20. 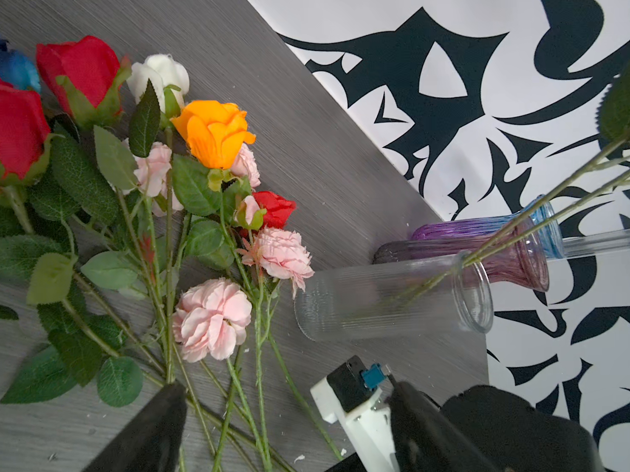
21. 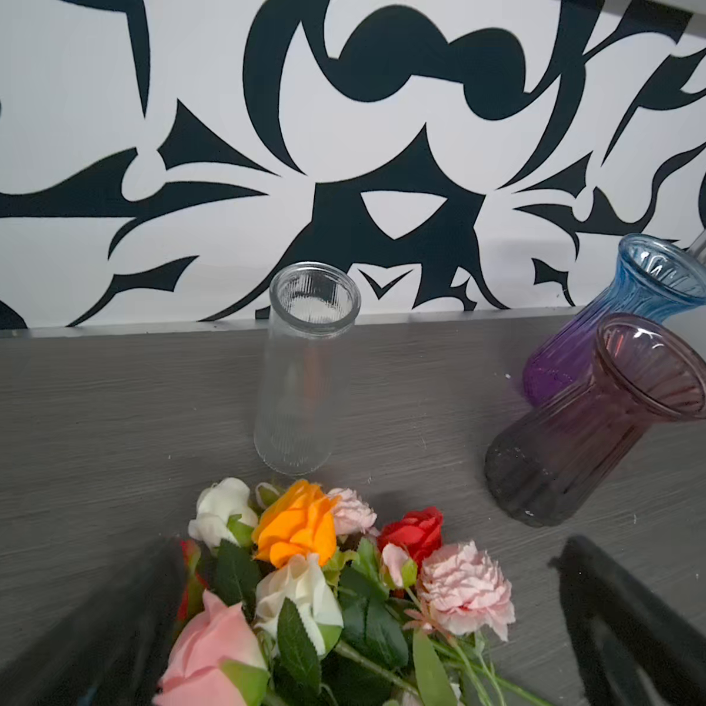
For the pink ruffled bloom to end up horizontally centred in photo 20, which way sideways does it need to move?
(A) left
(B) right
B
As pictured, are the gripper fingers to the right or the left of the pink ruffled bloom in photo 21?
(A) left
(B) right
A
